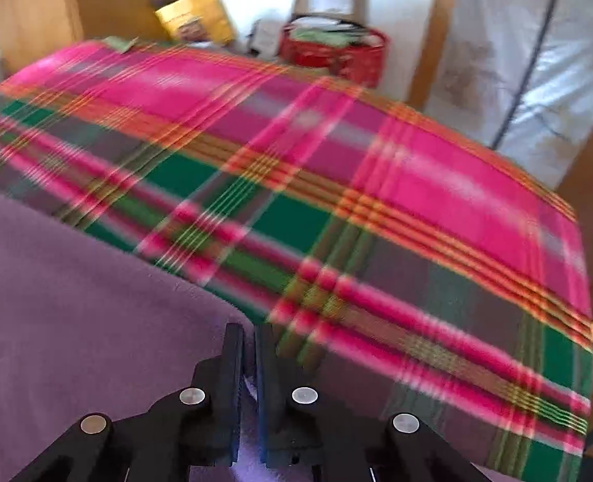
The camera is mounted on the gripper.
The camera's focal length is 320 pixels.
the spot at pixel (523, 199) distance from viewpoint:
236 mm
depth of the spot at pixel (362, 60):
801 mm
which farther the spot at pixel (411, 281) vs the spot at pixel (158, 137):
the spot at pixel (158, 137)
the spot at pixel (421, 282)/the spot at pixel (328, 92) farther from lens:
the spot at pixel (328, 92)
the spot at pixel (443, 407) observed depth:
125 mm
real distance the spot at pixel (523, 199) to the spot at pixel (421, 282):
166 mm
